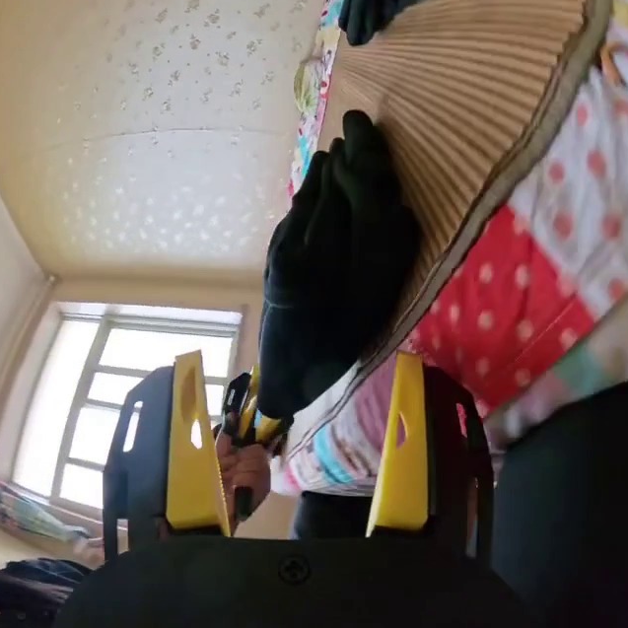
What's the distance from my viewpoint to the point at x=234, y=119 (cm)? 141.0 centimetres
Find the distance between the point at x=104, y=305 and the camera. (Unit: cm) 222.5 centimetres
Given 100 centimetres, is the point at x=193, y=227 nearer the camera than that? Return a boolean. false
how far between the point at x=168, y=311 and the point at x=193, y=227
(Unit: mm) 848 millimetres
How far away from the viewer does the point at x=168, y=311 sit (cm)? 237.4 centimetres
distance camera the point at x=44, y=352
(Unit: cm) 195.3 centimetres
